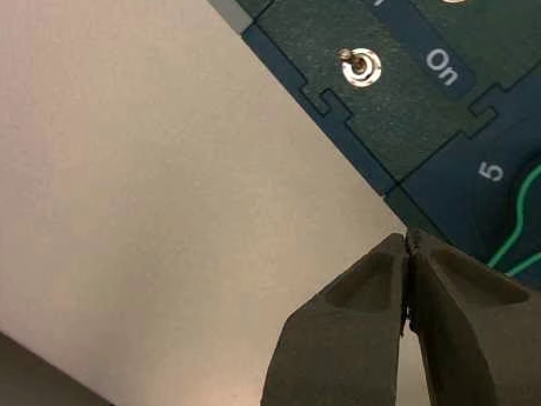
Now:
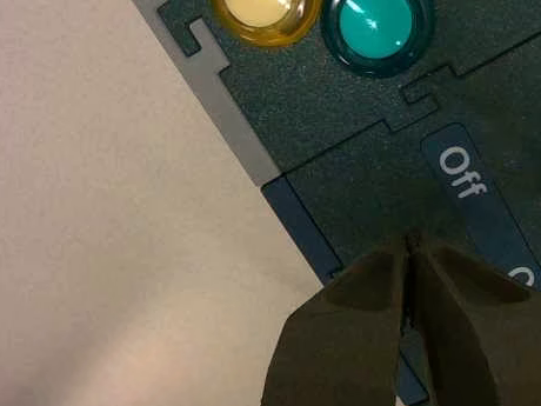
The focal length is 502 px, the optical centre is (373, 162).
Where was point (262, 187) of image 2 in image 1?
[242, 34]
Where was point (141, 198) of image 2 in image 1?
[183, 139]
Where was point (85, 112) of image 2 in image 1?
[136, 79]
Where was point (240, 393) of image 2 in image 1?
[283, 305]
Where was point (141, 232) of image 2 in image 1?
[186, 168]
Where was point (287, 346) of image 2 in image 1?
on the gripper
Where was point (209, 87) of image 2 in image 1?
out of view
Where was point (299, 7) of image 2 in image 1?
out of view
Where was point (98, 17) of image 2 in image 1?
[138, 5]
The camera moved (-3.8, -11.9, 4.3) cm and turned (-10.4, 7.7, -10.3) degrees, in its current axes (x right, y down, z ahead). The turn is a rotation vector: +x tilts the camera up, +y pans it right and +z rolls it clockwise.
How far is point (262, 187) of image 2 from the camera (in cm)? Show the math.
In image 1: (242, 34)
Lens distortion: small
Without the rotation = (242, 34) rotated by (10.4, -7.7, 10.3) degrees = (192, -108)
Parallax in y = -108 − 187 = -295 px
Pixels from centre = -108 − 162 = -270 px
Depth = (focal length × move down − pixels from centre × move ahead) ÷ parallax = (502 × (-11.9) − (-270) × 4.3) ÷ (-295) = (-5973.8 − (-1161)) ÷ (-295) = -4812.8 ÷ (-295) = 16.3 cm
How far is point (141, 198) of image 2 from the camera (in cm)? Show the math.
In image 1: (183, 139)
Lens distortion: small
Without the rotation = (183, 139) rotated by (10.4, -7.7, 10.3) degrees = (110, -2)
Parallax in y = -2 − 198 = -200 px
Pixels from centre = -2 − 162 = -164 px
Depth = (focal length × move down − pixels from centre × move ahead) ÷ parallax = (502 × (-11.9) − (-164) × 4.3) ÷ (-200) = (-5973.8 − (-705.2)) ÷ (-200) = -5268.6 ÷ (-200) = 26.3 cm
